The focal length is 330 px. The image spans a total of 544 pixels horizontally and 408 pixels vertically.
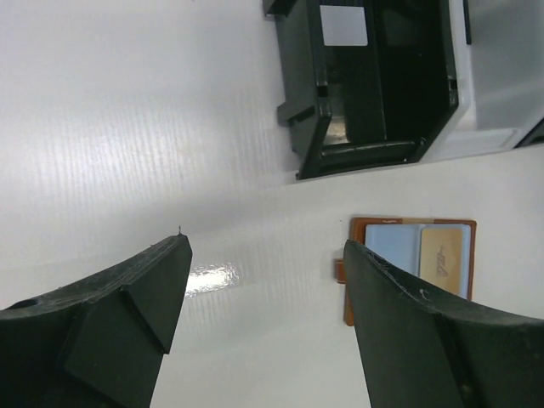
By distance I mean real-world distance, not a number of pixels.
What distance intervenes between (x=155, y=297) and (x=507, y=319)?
9.6 cm

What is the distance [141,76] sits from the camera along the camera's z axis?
251 millimetres

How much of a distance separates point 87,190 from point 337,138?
8.25 inches

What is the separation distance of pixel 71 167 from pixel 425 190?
12.57 inches

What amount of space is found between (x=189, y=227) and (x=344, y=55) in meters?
0.205

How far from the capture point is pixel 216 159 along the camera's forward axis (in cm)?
27.2

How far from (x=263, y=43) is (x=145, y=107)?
0.111 meters

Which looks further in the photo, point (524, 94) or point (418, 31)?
point (524, 94)

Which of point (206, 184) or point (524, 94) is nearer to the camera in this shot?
point (206, 184)

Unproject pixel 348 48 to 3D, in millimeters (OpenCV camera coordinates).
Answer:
(67, -145, 300)

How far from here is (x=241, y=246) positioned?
28.2cm

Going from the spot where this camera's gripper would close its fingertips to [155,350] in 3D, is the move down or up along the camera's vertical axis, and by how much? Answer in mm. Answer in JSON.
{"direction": "down", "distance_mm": 31}

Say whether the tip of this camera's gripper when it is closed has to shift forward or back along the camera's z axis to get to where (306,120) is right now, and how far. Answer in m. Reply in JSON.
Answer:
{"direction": "forward", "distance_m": 0.092}

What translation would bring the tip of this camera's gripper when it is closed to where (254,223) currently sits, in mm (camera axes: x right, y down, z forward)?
(-13, -3, 135)

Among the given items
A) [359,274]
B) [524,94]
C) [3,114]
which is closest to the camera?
[359,274]

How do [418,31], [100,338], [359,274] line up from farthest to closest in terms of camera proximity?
1. [418,31]
2. [359,274]
3. [100,338]

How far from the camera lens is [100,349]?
75mm

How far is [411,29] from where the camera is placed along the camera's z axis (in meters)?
0.269

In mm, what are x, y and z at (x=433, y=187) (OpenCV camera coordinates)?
(165, -21, 345)

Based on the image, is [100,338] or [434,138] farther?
[434,138]

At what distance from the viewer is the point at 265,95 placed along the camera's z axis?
28.2 centimetres

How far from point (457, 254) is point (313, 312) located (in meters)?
0.172

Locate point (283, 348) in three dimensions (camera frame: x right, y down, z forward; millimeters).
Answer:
(7, 127, 298)

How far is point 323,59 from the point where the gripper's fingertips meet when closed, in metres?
0.132

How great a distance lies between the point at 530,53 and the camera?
0.299m

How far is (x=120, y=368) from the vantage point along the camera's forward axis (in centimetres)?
8.5

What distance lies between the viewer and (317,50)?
21.1cm
